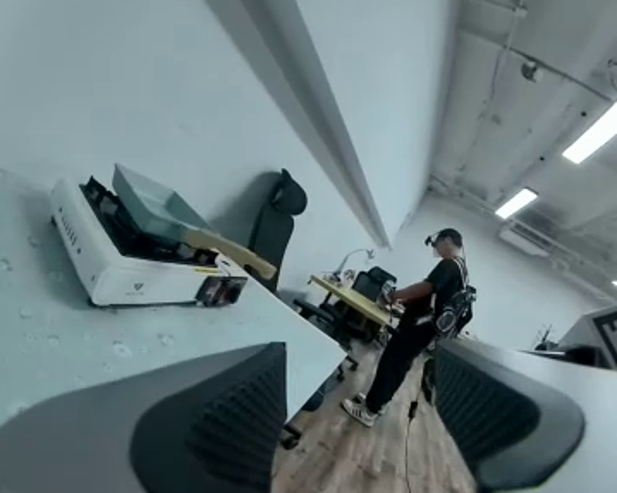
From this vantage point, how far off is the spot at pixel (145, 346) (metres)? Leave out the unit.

0.32

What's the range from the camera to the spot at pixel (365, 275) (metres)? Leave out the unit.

2.73

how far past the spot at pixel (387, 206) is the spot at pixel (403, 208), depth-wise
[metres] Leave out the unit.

0.83

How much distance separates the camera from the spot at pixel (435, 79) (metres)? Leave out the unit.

1.71

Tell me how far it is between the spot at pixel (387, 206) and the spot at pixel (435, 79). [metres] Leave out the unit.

1.34

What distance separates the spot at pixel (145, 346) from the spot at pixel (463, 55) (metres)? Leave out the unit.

2.80

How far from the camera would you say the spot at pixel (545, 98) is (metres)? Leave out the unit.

1.59

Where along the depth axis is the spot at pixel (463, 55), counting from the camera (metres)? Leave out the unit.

1.70

